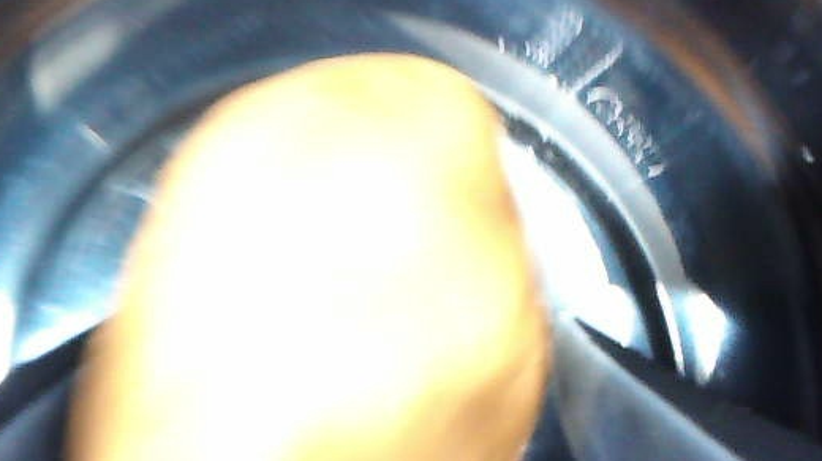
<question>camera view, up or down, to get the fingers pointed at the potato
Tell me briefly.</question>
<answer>Up.</answer>
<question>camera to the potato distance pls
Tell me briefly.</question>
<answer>Approximately 8.2 cm.</answer>
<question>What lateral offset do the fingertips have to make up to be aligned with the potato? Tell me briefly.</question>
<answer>Something like 0.4 cm to the left.</answer>
